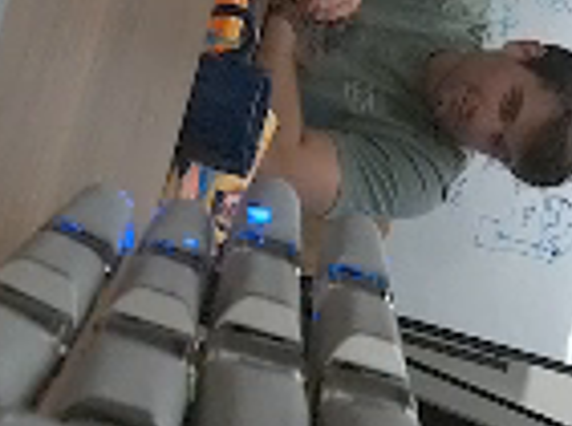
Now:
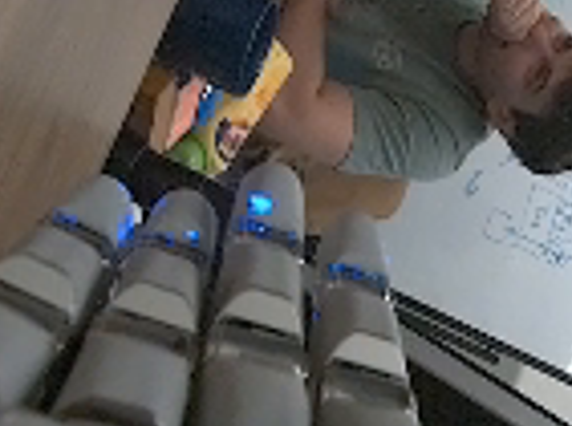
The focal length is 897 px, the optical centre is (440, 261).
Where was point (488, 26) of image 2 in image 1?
[458, 58]
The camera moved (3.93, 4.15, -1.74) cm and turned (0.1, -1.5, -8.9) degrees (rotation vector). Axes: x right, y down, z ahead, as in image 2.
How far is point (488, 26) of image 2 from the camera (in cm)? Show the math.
Same point in image 1: (458, 58)
Lens distortion: small, but non-square pixels can throw off triangulation
Depth ≈ 143.7 cm
